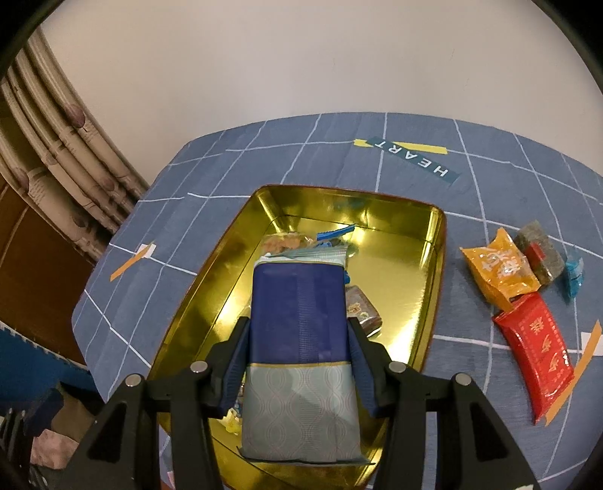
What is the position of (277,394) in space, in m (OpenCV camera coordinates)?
(-0.009, 0.059, 0.091)

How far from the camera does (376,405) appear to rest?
0.062m

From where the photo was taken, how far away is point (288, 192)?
214mm

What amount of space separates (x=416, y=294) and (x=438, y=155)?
20.5cm

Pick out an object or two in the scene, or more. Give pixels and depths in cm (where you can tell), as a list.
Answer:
- orange packet [499,270]
- red packet [535,351]
- dark packet [539,251]
- HEART label [415,156]: 25.4 cm
- gold tin [422,302]: 16.4 cm

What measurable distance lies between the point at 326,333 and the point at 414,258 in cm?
12.4

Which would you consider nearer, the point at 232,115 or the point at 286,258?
the point at 286,258

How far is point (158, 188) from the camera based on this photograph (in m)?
0.448

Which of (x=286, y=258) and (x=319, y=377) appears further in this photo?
(x=286, y=258)

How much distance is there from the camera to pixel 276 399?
0.089m

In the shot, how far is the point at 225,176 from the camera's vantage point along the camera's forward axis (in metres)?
0.359

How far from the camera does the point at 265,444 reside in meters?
0.076

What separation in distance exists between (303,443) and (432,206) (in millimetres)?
171

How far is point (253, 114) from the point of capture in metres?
0.437

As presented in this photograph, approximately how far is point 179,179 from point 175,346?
382 mm

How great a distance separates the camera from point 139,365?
21.2 cm

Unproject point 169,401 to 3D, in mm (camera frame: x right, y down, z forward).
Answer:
(-44, 48, 59)

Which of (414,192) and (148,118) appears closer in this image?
(414,192)
